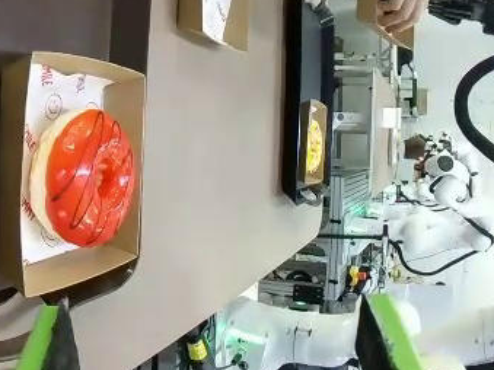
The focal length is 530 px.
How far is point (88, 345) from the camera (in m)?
0.399
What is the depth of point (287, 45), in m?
0.879
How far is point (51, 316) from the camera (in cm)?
11.9
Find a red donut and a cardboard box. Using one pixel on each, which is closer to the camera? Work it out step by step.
Red donut: pixel (83, 176), depth ~ 32.8 cm
Cardboard box: pixel (312, 109), depth ~ 89.2 cm
Comparison: 32.8 < 89.2
Closer to the camera: red donut
